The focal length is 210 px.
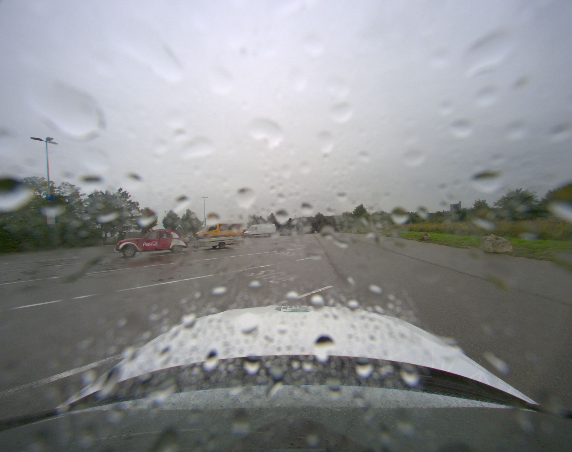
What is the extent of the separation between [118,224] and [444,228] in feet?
116

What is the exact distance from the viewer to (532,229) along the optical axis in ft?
36.5

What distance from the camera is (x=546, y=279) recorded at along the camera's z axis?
4.66 metres

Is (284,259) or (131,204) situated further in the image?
(131,204)

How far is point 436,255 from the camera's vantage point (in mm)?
8588

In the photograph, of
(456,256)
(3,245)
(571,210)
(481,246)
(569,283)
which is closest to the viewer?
(569,283)

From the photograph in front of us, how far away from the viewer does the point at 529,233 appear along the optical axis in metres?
10.00

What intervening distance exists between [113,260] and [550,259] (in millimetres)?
17374

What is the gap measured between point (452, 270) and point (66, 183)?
66.6m

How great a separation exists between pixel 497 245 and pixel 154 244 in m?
16.6

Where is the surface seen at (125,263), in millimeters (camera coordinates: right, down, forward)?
(-9078, 2130, 11809)

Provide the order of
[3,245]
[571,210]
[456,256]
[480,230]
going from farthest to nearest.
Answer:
1. [571,210]
2. [3,245]
3. [480,230]
4. [456,256]

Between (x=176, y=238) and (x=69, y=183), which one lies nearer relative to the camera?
(x=176, y=238)

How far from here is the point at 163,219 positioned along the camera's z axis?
3778cm

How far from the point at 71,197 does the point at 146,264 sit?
5220 cm

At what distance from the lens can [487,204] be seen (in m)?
62.3

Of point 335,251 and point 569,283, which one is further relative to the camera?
point 335,251

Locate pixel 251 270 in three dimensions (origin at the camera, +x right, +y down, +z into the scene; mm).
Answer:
(-1308, 1530, 7199)

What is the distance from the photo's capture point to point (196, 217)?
44.5m

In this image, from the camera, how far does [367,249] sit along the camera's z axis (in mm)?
11665

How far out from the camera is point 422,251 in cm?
966

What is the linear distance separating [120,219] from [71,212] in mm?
32406

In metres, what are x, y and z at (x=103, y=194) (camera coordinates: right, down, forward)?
(-38.99, -6.17, 44.66)
